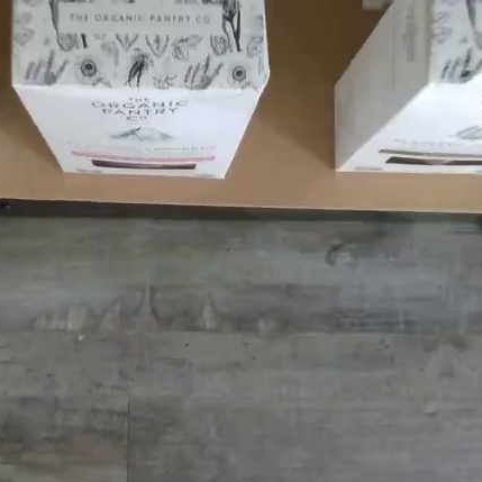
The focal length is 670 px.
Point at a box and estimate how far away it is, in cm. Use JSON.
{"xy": [134, 87], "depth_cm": 32.1}
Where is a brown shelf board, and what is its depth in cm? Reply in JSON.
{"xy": [283, 162], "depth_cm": 50.4}
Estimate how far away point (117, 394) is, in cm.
55.1
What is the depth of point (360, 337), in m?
0.562
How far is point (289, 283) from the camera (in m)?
0.566
